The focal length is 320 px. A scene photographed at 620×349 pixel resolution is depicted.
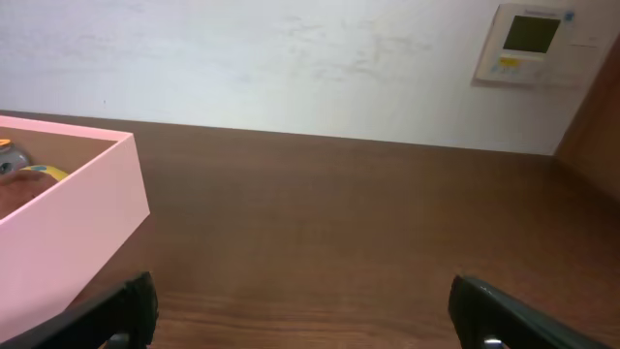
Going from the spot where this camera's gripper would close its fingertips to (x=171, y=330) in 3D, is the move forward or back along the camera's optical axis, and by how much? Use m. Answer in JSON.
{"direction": "forward", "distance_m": 0.159}

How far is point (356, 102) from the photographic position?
0.589m

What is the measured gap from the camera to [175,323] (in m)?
0.259

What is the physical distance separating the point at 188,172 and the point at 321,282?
0.866 feet

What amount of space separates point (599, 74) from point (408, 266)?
1.769 feet

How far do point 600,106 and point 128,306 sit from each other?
30.26 inches

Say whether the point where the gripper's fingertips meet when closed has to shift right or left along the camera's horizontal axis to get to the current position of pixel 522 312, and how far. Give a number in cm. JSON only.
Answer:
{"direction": "right", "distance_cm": 4.8}

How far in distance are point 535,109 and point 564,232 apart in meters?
0.273

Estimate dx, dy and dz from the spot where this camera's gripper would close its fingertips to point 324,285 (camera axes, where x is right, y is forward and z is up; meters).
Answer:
(0.017, 0.214, -0.075)

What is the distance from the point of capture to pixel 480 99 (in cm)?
58.3

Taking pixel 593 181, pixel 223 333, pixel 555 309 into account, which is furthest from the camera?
pixel 593 181

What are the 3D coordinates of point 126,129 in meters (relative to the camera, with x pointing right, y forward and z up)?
(-0.326, 0.563, 0.079)

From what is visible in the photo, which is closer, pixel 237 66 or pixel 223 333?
pixel 223 333

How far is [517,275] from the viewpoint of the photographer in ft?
1.141

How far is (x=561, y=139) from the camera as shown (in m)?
0.626

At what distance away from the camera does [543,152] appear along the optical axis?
25.31 inches

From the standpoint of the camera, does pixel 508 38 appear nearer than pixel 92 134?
No

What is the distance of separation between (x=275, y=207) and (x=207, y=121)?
11.49 inches

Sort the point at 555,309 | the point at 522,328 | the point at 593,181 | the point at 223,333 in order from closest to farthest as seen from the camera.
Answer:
the point at 522,328, the point at 223,333, the point at 555,309, the point at 593,181

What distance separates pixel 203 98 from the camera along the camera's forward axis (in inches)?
23.10

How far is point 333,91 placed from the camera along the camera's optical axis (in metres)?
0.579

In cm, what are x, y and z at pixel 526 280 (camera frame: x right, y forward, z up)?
(24.1, 34.2, -11.8)

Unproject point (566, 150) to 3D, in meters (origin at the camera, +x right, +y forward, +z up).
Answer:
(0.517, 0.620, 0.045)

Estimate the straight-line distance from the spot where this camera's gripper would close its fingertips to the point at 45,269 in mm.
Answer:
242

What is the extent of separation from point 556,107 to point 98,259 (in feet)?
2.496

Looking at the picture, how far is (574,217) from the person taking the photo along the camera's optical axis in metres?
0.463
